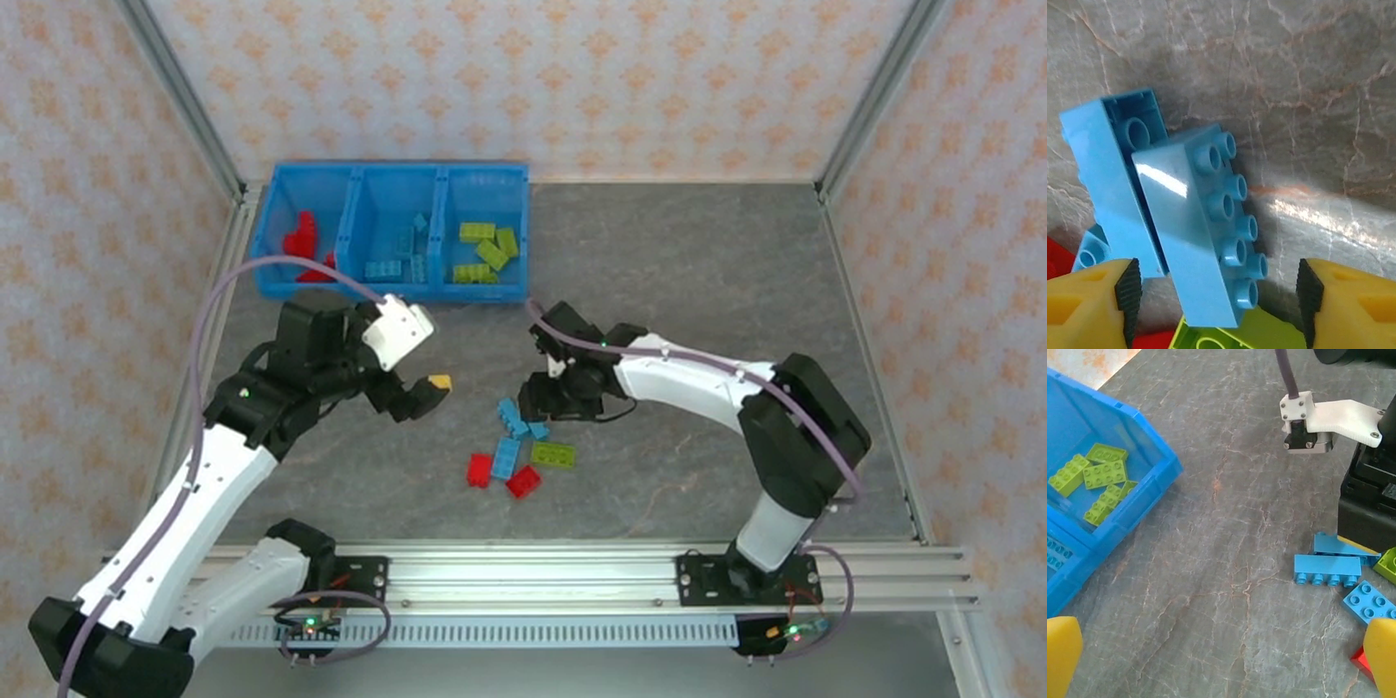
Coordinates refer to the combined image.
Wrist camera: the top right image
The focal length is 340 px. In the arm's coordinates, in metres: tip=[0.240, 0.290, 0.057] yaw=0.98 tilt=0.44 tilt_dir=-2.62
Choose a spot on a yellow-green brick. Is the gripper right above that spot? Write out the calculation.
Yellow-green brick: at (1222, 345)
Spot straight below the gripper: (1240, 241)
Error right in the image: about -0.006 m
Error up in the image: about -0.046 m
Image right, in the arm's axes = (cos(yaw), sin(yaw)) = (cos(0.98), sin(0.98)) = (0.557, 0.830)
Image up, in the arm's axes = (-sin(yaw), cos(yaw)) = (-0.830, 0.557)
Move = error right * image right + error up * image up = -0.006 * (0.557, 0.830) + (-0.046) * (-0.830, 0.557) = (0.035, -0.031) m
Goal = tip + move = (0.240, 0.290) + (0.035, -0.031) = (0.275, 0.259) m
Length of the move = sqrt(0.035^2 + (-0.031)^2) = 0.047 m
Lined up (within 0.02 m)? 0.047 >= 0.02, so no
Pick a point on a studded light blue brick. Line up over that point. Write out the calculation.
Studded light blue brick: at (1197, 218)
Spot straight below the gripper: (1240, 241)
Error right in the image: about -0.010 m
Error up in the image: about 0.010 m
Image right, in the arm's axes = (cos(yaw), sin(yaw)) = (cos(0.98), sin(0.98)) = (0.557, 0.830)
Image up, in the arm's axes = (-sin(yaw), cos(yaw)) = (-0.830, 0.557)
Move = error right * image right + error up * image up = -0.010 * (0.557, 0.830) + 0.010 * (-0.830, 0.557) = (-0.014, -0.003) m
Goal = tip + move = (0.240, 0.290) + (-0.014, -0.003) = (0.226, 0.287) m
Length of the move = sqrt((-0.014)^2 + (-0.003)^2) = 0.014 m
Lined up already (within 0.02 m)? 0.014 < 0.02, so yes
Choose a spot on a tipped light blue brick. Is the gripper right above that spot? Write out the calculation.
Tipped light blue brick: at (1111, 170)
Spot straight below the gripper: (1240, 241)
Error right in the image: about -0.042 m
Error up in the image: about 0.023 m
Image right, in the arm's axes = (cos(yaw), sin(yaw)) = (cos(0.98), sin(0.98)) = (0.557, 0.830)
Image up, in the arm's axes = (-sin(yaw), cos(yaw)) = (-0.830, 0.557)
Move = error right * image right + error up * image up = -0.042 * (0.557, 0.830) + 0.023 * (-0.830, 0.557) = (-0.042, -0.022) m
Goal = tip + move = (0.240, 0.290) + (-0.042, -0.022) = (0.198, 0.268) m
Length of the move = sqrt((-0.042)^2 + (-0.022)^2) = 0.047 m
Lined up (within 0.02 m)? 0.047 >= 0.02, so no
